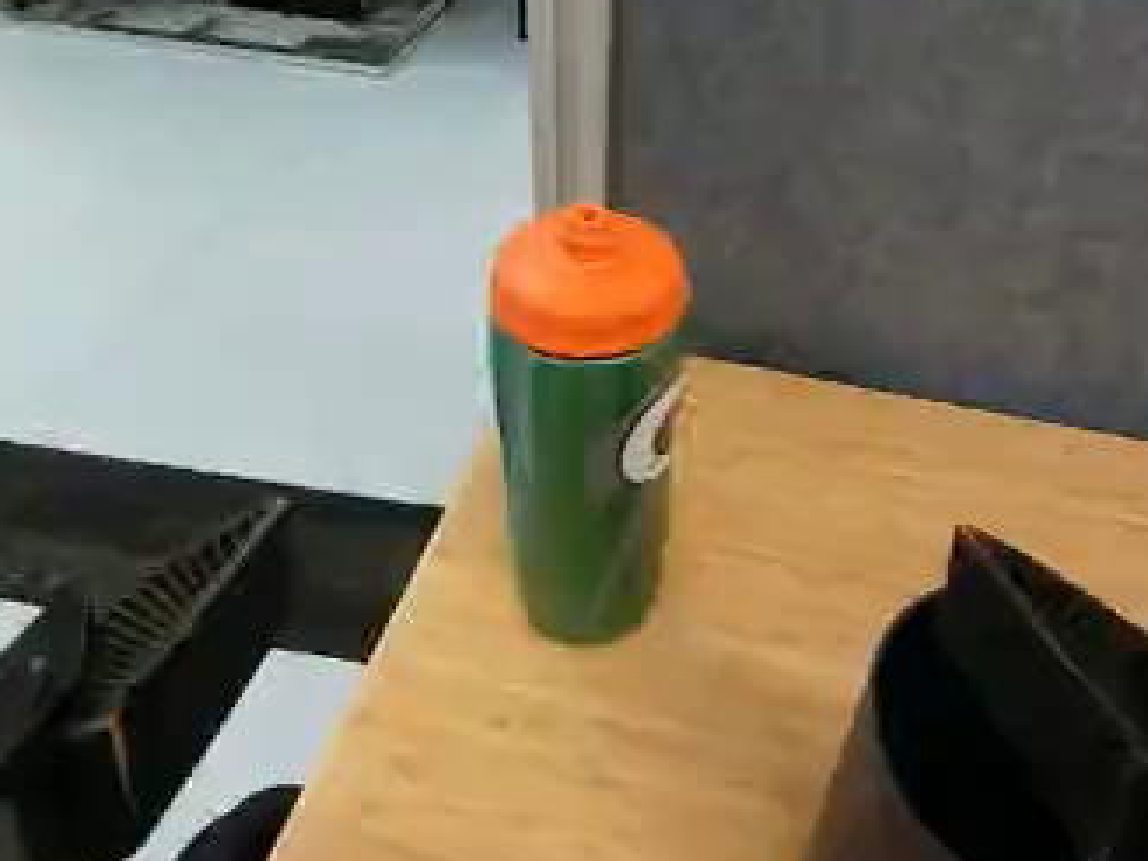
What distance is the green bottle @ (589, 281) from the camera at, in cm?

Depth: 27.9 centimetres.

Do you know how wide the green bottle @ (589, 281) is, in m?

Close to 0.064 metres.

